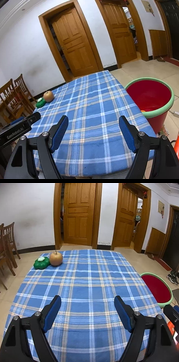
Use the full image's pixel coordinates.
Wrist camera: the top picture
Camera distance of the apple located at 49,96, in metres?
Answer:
~0.470 metres
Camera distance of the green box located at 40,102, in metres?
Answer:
~0.480 metres
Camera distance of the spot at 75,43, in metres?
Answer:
~1.921 metres
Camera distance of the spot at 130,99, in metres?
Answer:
~0.275 metres
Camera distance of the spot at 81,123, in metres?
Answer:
~0.266 metres
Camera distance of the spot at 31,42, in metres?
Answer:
~1.500 metres
